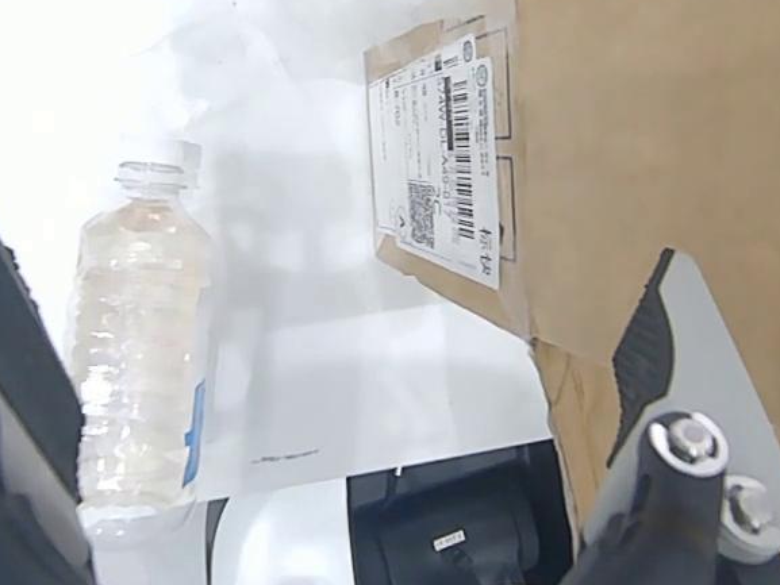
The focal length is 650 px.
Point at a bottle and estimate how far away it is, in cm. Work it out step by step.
Location: (137, 365)
Edges: (72, 342), (204, 348)
Size in pixels = sqrt((204 - 72)**2 + (348 - 342)**2) = 132 px
Physical size ~ 6.1 cm
Depth = focal length * physical size / size in pixels = 650 * 6.1 / 132 = 30.0 cm
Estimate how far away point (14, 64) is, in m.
0.297
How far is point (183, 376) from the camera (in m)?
0.299
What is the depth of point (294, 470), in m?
0.359
